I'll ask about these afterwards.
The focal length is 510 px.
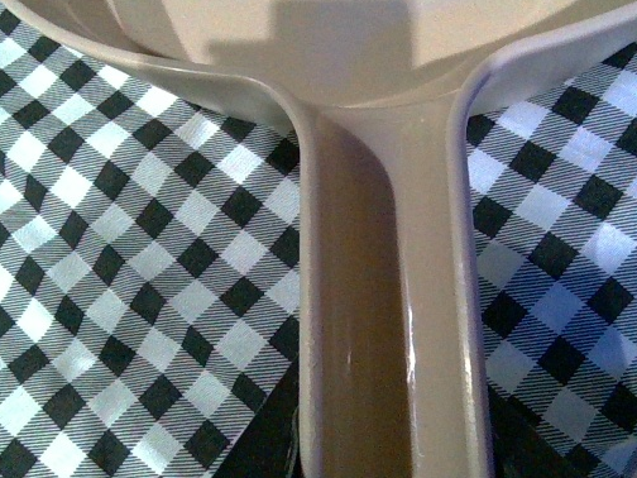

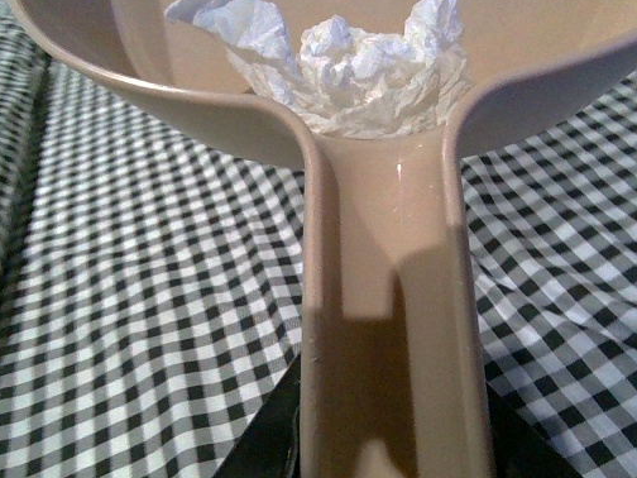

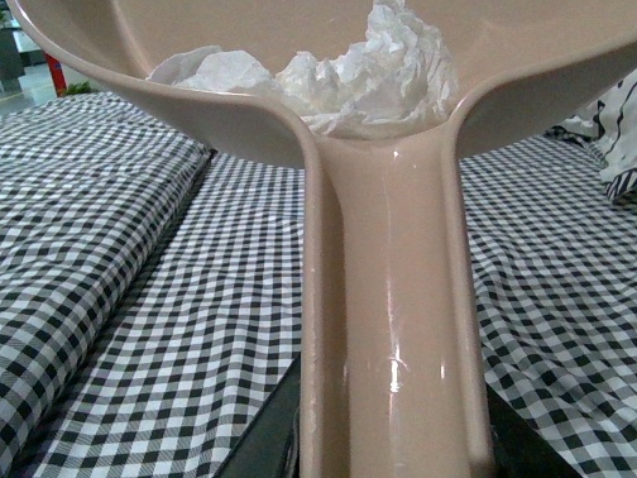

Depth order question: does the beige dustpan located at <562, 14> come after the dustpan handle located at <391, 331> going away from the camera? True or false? True.
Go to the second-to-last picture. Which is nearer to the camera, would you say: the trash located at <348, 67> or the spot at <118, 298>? trash located at <348, 67>
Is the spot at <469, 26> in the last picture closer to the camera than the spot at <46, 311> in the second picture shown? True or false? True.
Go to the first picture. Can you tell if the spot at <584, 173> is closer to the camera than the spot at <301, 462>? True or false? False.
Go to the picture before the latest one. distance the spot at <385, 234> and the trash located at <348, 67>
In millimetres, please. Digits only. 58
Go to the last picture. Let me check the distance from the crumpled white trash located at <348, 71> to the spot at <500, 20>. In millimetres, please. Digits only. 93
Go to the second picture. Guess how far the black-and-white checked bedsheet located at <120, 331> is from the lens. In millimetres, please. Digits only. 373
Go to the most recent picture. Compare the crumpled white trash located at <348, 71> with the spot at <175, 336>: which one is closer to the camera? crumpled white trash located at <348, 71>
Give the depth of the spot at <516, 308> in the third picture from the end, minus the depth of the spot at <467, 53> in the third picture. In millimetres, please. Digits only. -43
